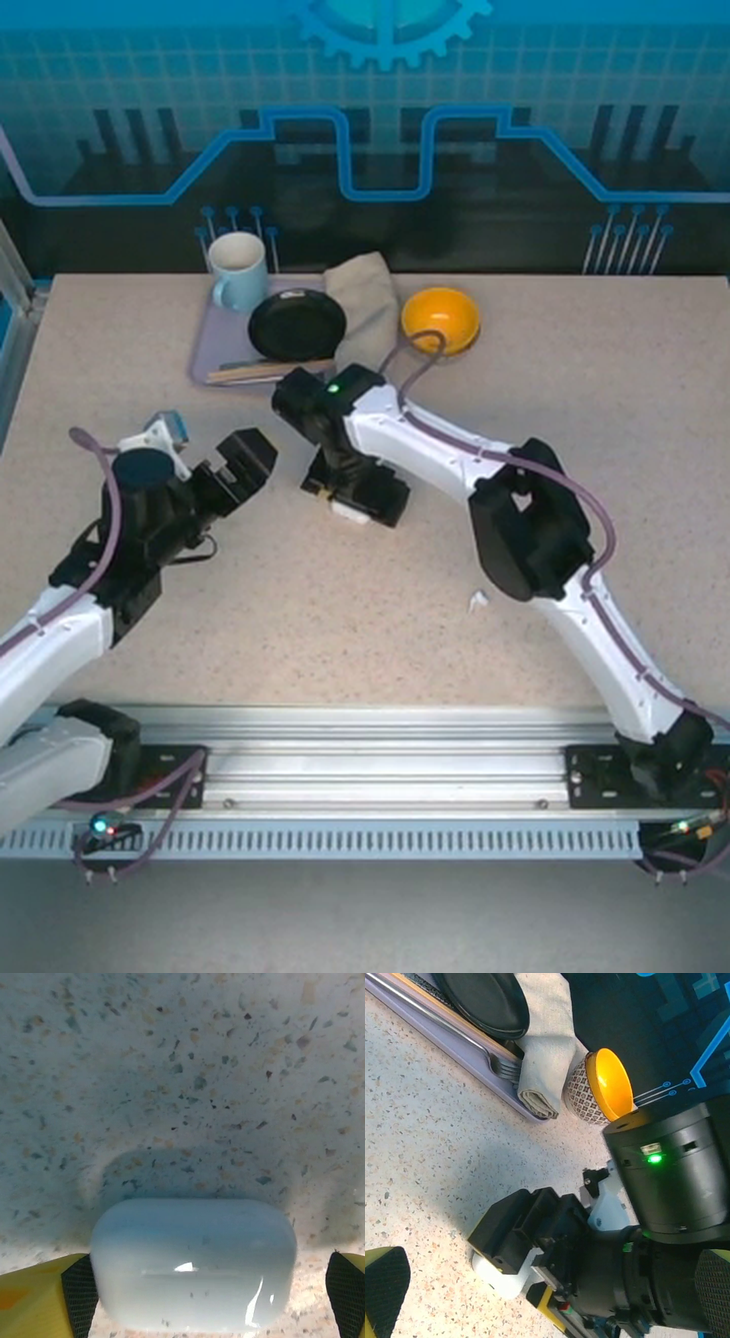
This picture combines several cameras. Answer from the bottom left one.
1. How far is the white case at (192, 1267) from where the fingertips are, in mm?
16 millimeters
